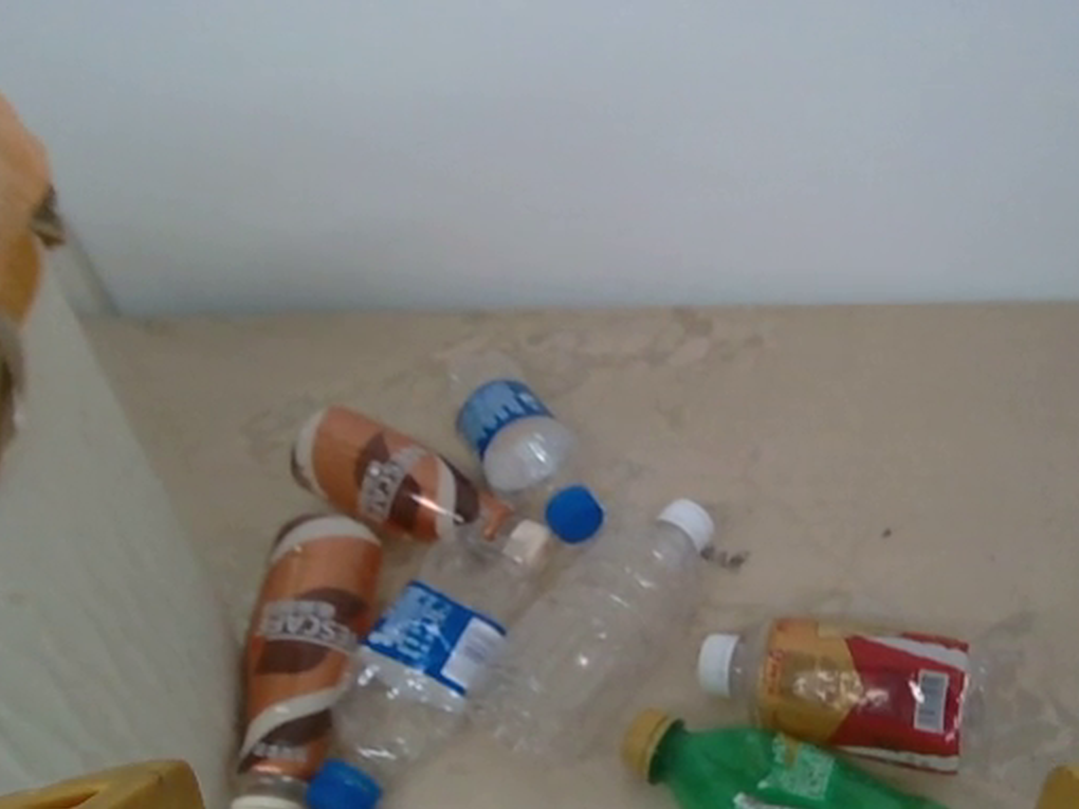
the white-labelled bottle at [584, 644] depth (cm)	39.5
the yellow cap at [646, 731] depth (cm)	38.1
the white cap at [684, 513] depth (cm)	45.4
max dimension of the white-labelled bottle at [584, 644] (cm)	16.1
